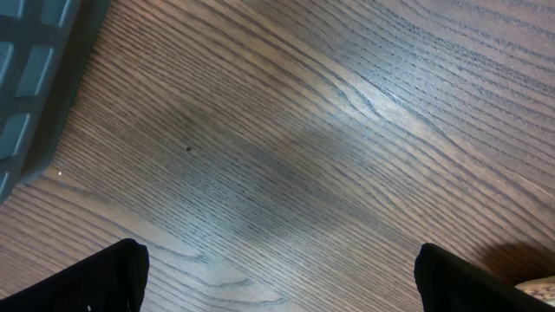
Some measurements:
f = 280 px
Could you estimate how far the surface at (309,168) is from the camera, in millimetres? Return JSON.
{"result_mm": 189}
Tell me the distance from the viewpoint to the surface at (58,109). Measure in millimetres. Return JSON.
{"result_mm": 182}
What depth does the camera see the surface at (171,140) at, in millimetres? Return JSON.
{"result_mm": 191}
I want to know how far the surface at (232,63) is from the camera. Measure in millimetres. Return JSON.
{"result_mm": 177}
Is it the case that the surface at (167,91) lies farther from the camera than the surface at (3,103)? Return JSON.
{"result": true}
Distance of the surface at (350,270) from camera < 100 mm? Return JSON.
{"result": false}
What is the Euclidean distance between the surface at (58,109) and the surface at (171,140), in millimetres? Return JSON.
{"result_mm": 74}
